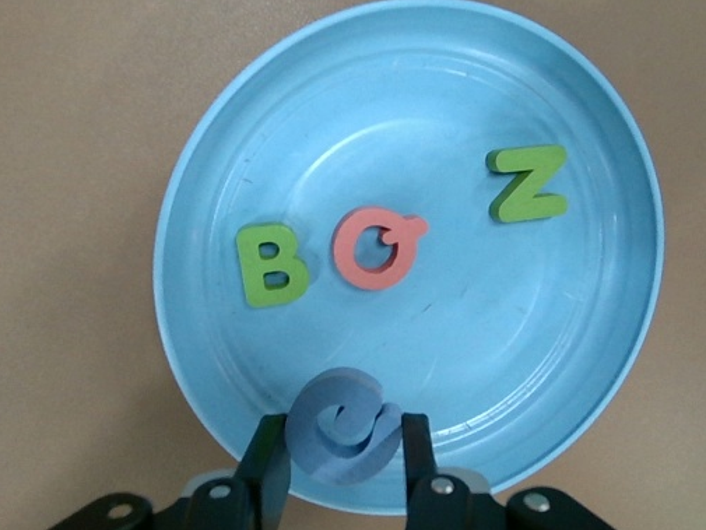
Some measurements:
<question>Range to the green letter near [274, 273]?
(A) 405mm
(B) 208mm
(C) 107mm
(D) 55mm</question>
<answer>B</answer>
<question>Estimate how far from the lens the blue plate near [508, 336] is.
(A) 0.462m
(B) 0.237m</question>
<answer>B</answer>
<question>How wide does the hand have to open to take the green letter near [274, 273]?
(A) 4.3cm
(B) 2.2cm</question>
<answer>B</answer>
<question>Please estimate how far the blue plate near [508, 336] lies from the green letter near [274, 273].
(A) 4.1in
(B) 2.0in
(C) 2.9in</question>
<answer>A</answer>
